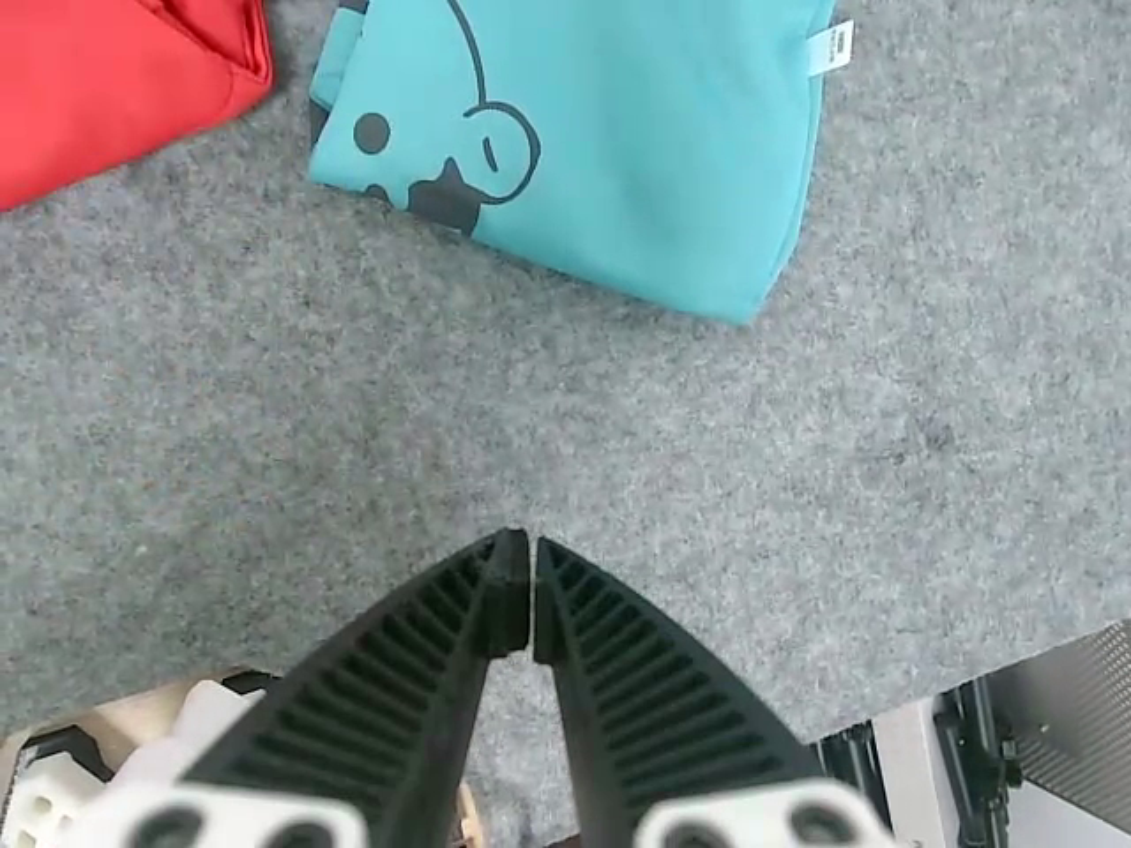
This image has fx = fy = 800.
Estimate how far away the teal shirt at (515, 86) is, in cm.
24.1
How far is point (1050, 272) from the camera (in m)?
0.318
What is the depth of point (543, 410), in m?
0.266
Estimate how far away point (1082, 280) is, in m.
0.322
